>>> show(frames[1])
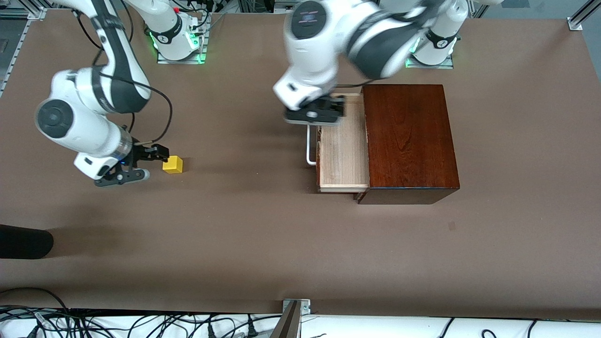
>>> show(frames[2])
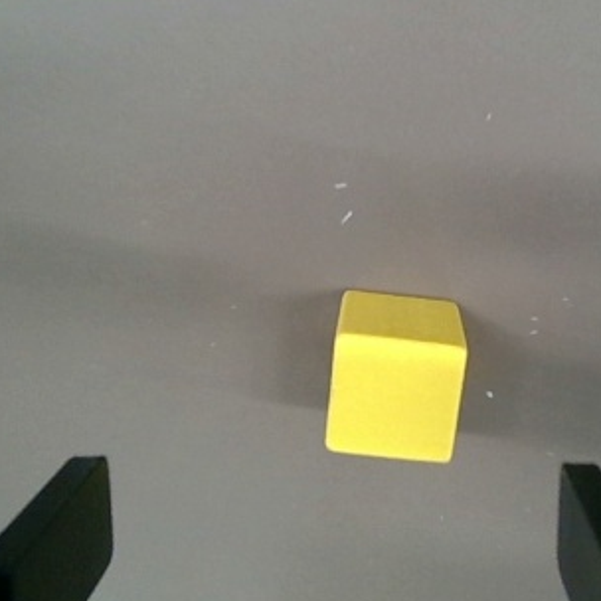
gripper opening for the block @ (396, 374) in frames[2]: 5.1 cm.
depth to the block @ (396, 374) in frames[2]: 29.3 cm.
